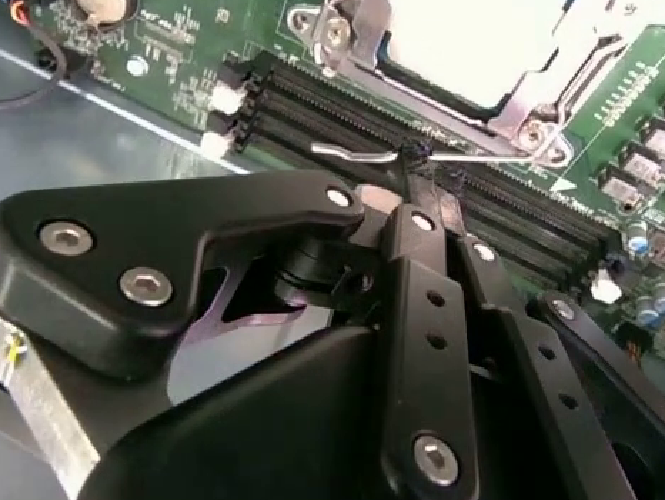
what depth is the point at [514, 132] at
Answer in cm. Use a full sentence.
The depth of the point at [514, 132] is 17.5 cm.
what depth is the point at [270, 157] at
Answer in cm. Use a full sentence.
The depth of the point at [270, 157] is 21.8 cm.
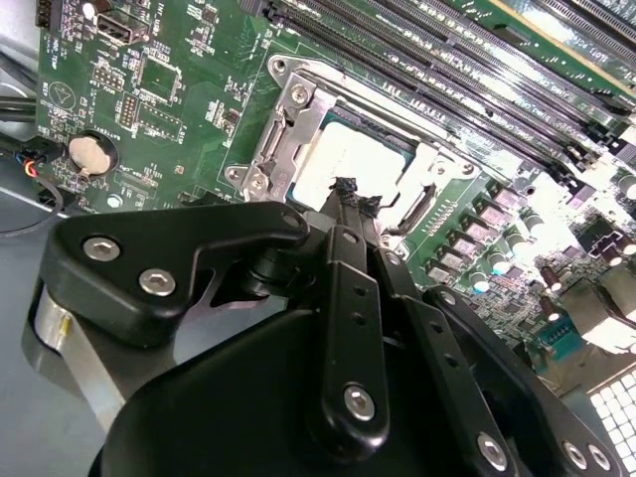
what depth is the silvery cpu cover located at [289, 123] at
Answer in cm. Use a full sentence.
The depth of the silvery cpu cover located at [289, 123] is 17.0 cm.
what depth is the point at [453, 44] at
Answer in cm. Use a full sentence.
The depth of the point at [453, 44] is 14.7 cm.
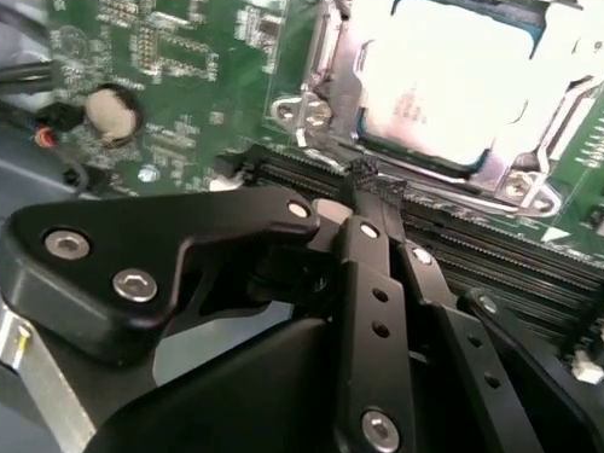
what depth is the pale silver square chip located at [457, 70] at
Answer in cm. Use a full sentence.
The depth of the pale silver square chip located at [457, 70] is 13.6 cm.
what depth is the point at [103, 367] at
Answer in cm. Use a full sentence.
The depth of the point at [103, 367] is 7.1 cm.
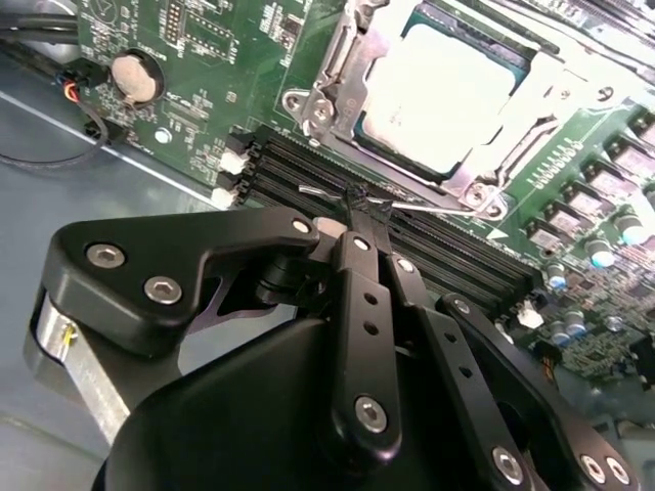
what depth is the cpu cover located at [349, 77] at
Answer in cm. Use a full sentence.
The depth of the cpu cover located at [349, 77] is 14.5 cm.
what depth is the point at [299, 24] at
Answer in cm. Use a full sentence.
The depth of the point at [299, 24] is 14.4 cm.
